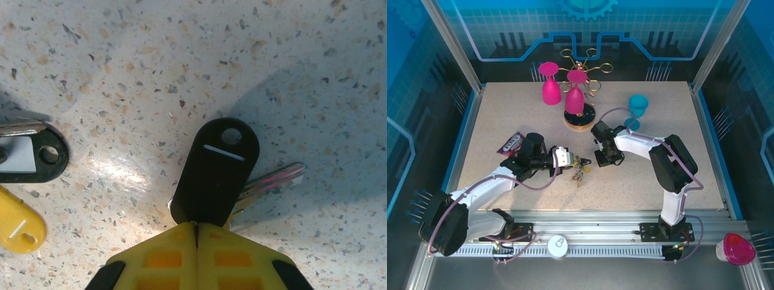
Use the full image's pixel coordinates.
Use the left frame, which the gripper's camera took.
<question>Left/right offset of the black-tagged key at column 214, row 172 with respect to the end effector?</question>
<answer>right: 6 millimetres</answer>
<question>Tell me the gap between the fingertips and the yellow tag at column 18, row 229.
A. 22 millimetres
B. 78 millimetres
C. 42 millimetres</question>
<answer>B</answer>
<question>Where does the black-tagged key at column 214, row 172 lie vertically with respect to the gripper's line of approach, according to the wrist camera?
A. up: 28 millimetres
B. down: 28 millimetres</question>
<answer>A</answer>
